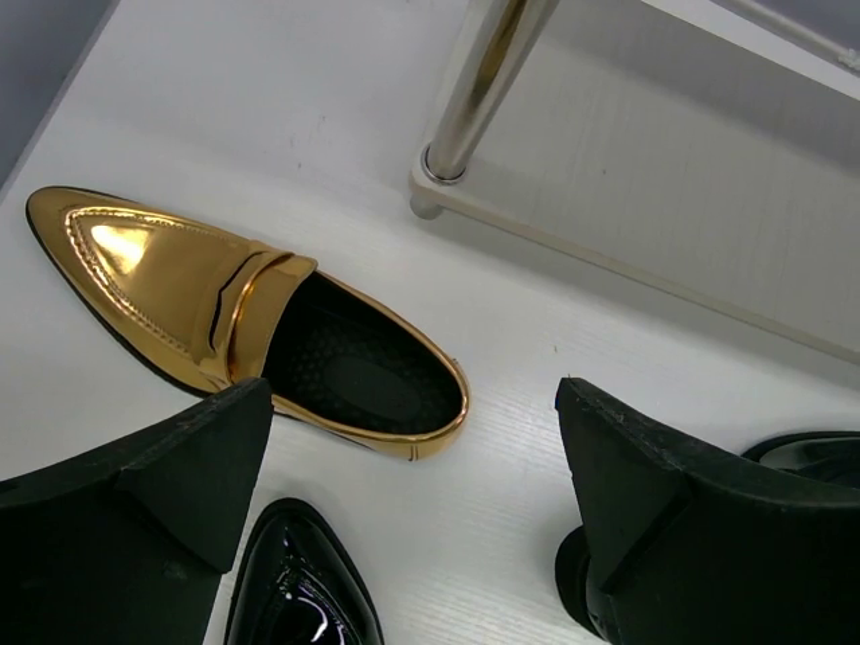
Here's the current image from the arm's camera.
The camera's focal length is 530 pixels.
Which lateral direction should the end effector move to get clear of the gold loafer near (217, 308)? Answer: right
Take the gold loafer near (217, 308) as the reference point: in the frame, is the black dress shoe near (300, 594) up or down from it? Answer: down
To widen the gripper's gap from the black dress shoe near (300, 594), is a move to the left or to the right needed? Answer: right
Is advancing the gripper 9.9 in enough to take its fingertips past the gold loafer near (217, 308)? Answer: yes
